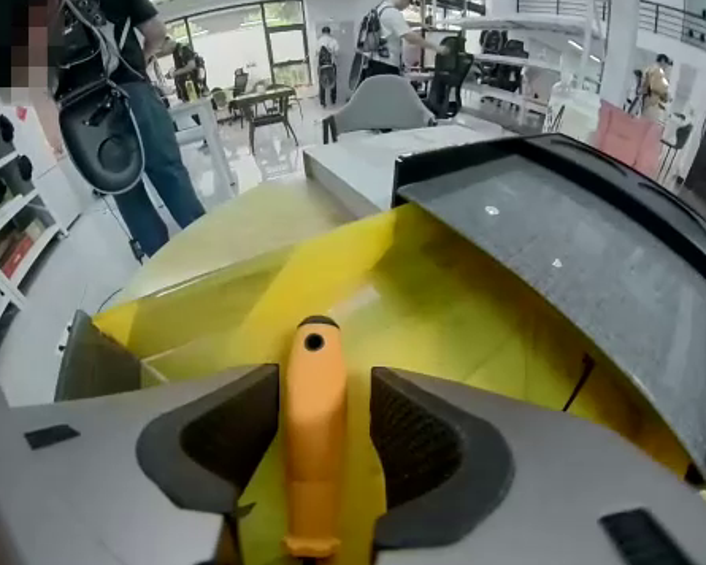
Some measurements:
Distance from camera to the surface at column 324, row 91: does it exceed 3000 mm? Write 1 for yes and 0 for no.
1
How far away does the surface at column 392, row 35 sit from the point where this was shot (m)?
1.599
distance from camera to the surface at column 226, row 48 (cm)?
314.5
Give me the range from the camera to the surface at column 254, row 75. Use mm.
3751
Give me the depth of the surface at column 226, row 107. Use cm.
398.0
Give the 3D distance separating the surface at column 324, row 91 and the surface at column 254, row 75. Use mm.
1686
